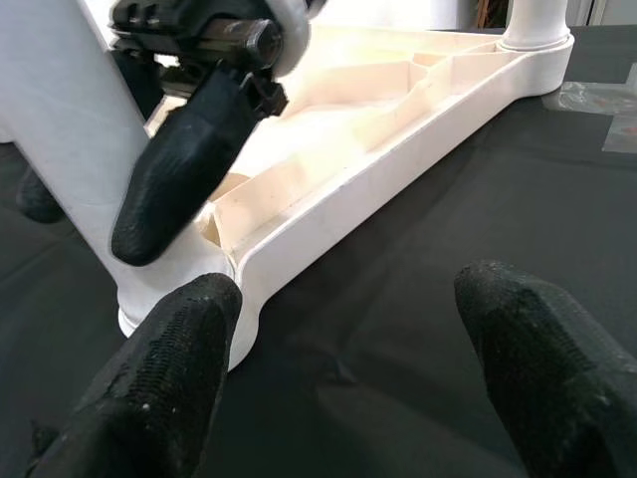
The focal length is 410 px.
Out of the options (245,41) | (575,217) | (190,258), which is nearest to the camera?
(245,41)

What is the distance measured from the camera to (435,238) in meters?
0.241

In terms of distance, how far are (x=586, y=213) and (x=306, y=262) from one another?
16.5 centimetres

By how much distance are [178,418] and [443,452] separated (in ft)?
0.392

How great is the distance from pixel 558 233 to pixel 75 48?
23.8 centimetres

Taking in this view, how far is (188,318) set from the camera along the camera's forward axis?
7.4 cm

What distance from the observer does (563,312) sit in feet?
0.223

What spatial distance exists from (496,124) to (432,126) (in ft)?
0.312

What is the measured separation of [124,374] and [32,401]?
0.610 ft

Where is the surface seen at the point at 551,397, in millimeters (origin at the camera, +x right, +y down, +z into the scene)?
(36, 25, 63)

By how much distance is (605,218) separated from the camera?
227mm

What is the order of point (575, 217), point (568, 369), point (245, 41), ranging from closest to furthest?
1. point (568, 369)
2. point (245, 41)
3. point (575, 217)

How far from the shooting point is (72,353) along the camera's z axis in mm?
218

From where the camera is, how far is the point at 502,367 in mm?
77

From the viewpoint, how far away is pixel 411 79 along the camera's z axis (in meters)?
0.369

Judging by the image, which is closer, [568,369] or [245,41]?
[568,369]

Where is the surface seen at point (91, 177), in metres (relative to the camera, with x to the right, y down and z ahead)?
(-0.075, -0.020, 0.132)

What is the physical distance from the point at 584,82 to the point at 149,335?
423mm

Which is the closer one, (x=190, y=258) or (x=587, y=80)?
(x=190, y=258)

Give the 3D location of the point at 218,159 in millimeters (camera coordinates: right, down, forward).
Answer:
(-34, -26, 134)

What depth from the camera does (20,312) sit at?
25.2 cm

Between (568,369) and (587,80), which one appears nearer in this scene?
(568,369)

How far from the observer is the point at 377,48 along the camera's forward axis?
436 millimetres
